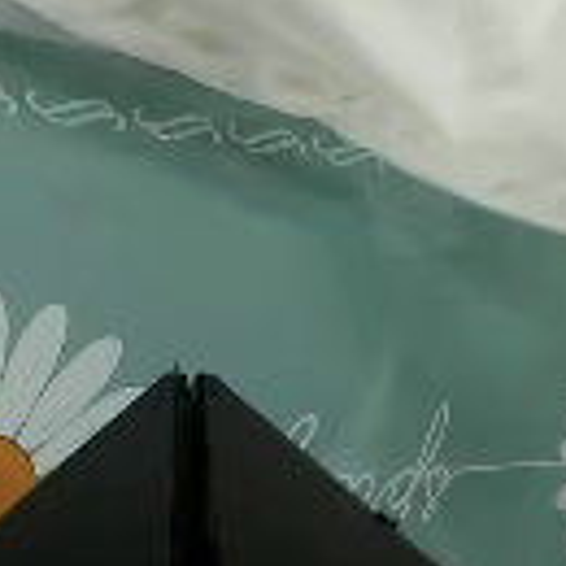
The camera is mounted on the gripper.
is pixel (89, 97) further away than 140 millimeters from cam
Yes
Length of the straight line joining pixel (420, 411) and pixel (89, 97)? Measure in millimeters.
Around 172 millimeters
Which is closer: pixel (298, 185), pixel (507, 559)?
Pixel (298, 185)
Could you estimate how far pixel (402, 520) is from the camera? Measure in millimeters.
Around 390 millimeters
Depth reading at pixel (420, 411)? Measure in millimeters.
Around 390 millimeters
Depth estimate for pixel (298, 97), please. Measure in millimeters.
Around 346 millimeters
